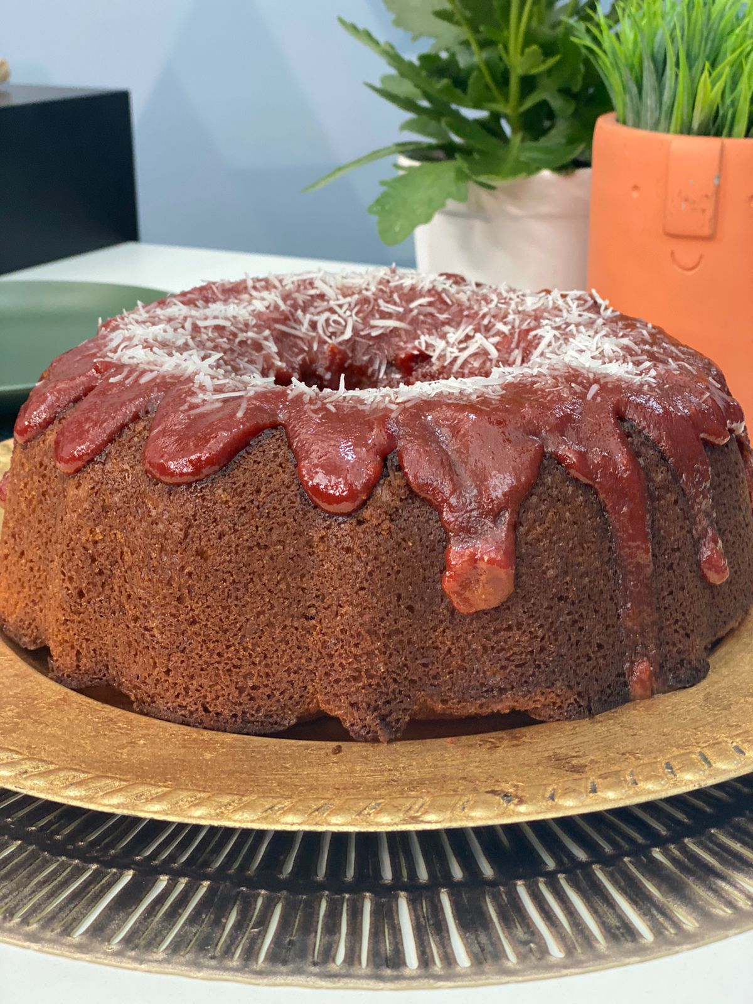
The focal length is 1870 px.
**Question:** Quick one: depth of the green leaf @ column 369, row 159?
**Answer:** ~117.7 cm

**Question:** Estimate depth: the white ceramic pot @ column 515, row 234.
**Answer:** ~115.5 cm

